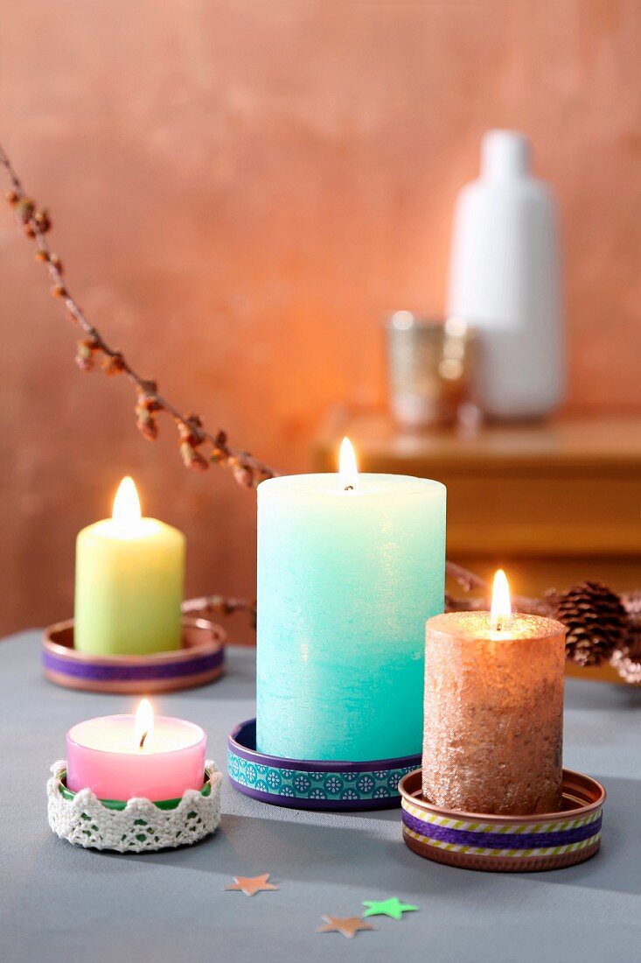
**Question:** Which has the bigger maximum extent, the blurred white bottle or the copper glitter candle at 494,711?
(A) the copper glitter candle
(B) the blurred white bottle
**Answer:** B

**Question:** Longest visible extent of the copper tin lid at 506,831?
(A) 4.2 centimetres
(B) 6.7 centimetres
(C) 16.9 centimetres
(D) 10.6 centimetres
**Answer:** B

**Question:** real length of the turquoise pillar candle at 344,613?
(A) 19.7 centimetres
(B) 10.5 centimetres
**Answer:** B

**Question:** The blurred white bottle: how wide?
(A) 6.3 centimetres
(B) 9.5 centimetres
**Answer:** B

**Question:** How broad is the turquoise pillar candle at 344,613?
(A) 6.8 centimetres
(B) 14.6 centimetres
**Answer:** A

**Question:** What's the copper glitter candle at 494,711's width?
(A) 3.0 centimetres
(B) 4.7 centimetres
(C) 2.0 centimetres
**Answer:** B

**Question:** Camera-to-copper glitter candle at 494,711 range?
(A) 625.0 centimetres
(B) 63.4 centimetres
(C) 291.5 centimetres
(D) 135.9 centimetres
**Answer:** B

